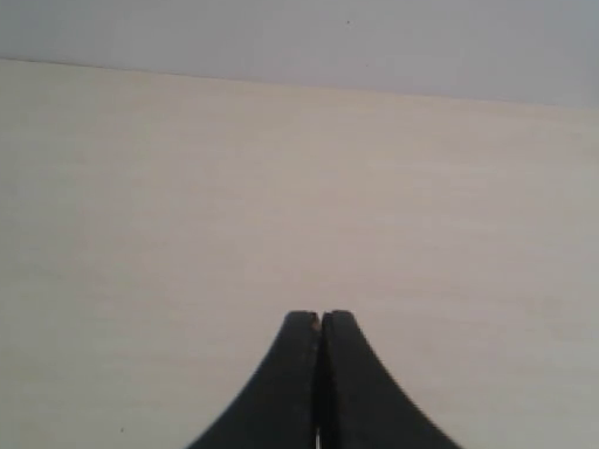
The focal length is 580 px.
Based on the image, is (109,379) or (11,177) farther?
(11,177)

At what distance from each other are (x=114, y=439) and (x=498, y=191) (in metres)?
0.374

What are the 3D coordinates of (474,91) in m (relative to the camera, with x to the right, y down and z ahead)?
(0.207, -0.157, 0.670)

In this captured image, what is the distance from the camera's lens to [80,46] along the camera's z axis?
630 mm

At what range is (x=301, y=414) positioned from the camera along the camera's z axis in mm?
80

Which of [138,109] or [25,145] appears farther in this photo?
[138,109]

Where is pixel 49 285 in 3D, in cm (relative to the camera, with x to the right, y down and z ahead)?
(-15.5, 3.8, 37.0)

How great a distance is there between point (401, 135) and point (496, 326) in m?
0.266

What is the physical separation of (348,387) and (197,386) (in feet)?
0.812

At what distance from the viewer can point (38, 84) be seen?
598mm

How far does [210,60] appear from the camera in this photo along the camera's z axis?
0.641m

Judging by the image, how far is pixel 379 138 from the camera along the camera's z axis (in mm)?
575

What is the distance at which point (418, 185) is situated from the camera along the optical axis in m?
0.509

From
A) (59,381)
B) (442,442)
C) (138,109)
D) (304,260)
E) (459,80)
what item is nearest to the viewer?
(442,442)

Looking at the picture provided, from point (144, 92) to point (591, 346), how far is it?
47.3cm

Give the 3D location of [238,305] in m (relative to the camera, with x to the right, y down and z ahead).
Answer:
(-0.039, 0.051, 0.368)

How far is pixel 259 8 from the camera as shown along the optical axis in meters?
0.603

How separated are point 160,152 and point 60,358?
0.759 feet

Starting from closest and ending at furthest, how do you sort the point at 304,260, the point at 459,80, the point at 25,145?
the point at 304,260
the point at 25,145
the point at 459,80

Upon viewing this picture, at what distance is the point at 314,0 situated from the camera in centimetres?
59.8

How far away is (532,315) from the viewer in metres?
0.386

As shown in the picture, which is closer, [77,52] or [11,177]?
[11,177]

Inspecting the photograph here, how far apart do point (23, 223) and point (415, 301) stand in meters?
0.278
